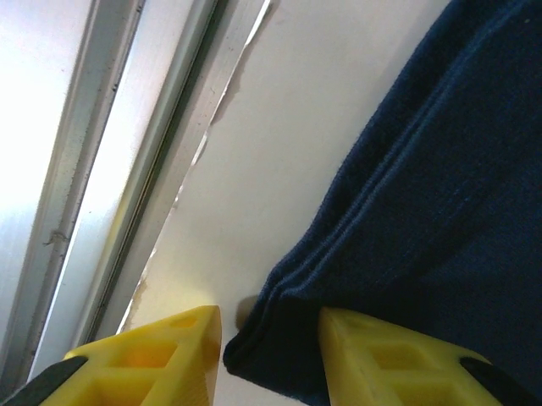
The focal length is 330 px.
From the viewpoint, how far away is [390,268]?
78mm

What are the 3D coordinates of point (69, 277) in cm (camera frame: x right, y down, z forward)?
(-5.5, 2.0, 9.1)

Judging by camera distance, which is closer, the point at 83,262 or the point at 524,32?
the point at 524,32

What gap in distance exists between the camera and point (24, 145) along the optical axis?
7.9cm

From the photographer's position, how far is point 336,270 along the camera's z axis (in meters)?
0.08

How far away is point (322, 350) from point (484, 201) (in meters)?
0.06

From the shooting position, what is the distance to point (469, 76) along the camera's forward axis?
0.07m

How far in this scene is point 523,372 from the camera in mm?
87

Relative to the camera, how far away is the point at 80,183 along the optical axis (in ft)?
0.28

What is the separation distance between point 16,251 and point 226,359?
0.213ft

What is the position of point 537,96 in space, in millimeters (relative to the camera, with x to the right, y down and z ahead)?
(54, -22, 66)

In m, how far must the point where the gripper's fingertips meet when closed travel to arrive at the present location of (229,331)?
0.01

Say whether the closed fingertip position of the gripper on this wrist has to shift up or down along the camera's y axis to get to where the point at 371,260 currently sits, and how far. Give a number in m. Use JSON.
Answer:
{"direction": "up", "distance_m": 0.020}

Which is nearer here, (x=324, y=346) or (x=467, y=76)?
(x=467, y=76)

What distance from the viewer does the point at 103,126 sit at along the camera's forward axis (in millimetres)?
78

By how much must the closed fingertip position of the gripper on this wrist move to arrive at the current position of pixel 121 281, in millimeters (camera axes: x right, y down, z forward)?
(-44, -11, 2)

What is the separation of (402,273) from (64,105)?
8.8 centimetres

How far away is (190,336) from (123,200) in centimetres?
3.8

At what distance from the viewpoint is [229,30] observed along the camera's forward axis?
7.0 centimetres

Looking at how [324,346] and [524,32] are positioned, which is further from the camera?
[324,346]

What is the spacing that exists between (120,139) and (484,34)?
0.08 metres

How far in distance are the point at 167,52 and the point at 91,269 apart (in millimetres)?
60

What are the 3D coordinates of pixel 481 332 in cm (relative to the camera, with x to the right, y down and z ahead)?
(5.5, 3.4, 8.5)

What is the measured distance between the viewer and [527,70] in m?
0.07

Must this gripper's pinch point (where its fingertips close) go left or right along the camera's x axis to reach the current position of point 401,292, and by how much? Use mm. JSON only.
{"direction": "right", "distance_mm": 31}
